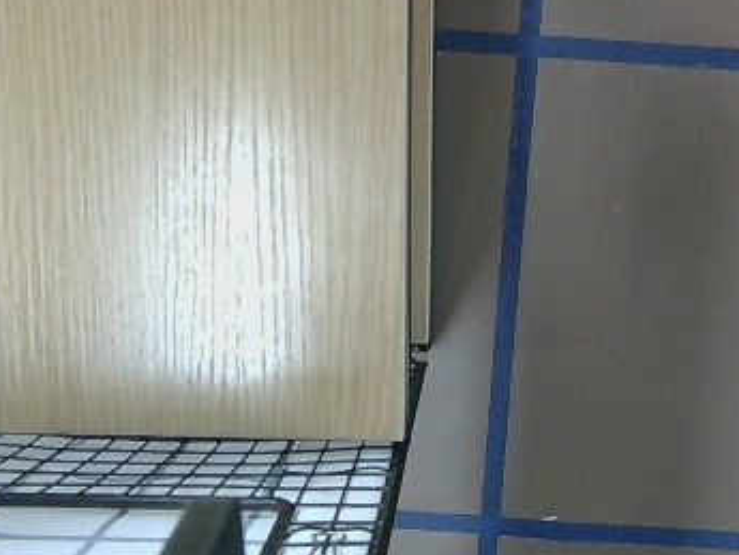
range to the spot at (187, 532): 5.2 in.
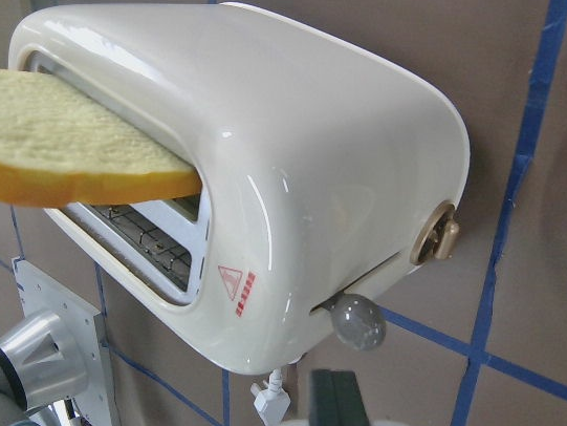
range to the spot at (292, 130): 7.1 in.
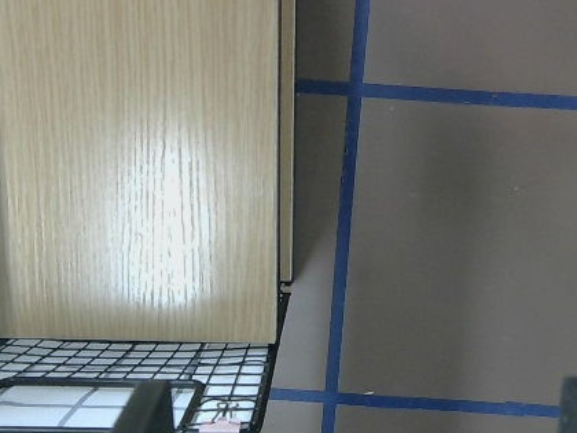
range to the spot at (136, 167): 15.7 in.
